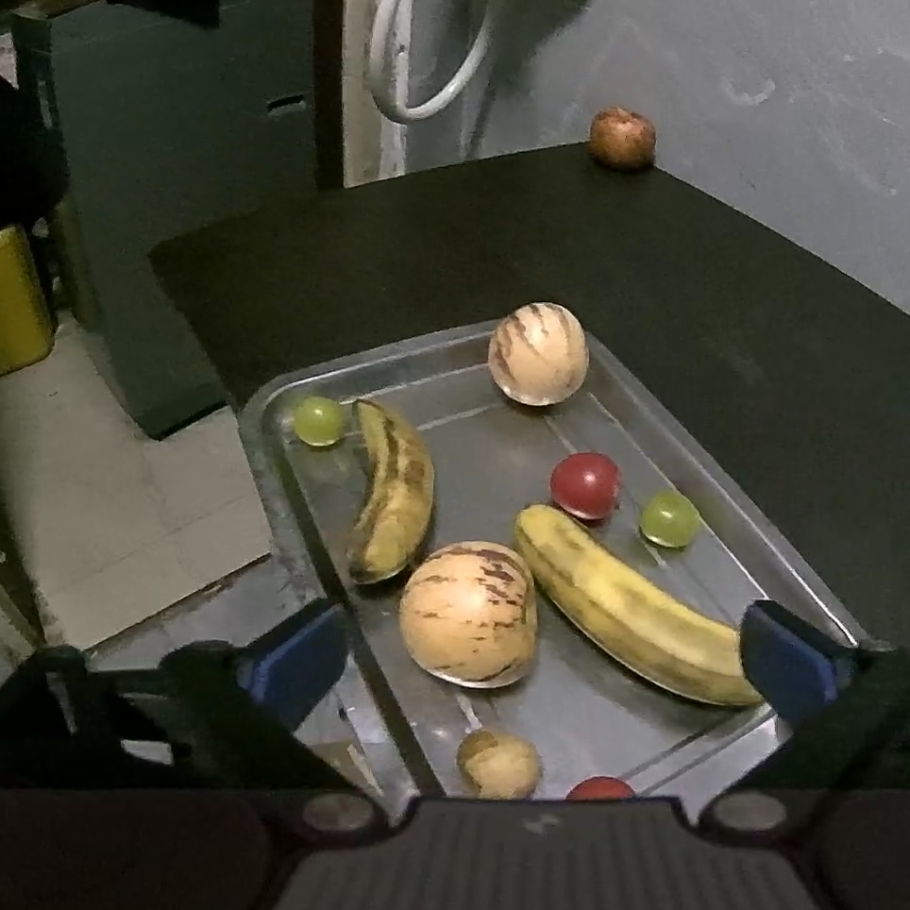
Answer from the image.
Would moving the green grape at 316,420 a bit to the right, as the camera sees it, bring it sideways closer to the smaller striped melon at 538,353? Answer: yes
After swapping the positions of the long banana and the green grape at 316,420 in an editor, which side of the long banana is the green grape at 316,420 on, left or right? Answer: right
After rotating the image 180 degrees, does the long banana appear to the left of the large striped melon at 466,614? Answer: yes
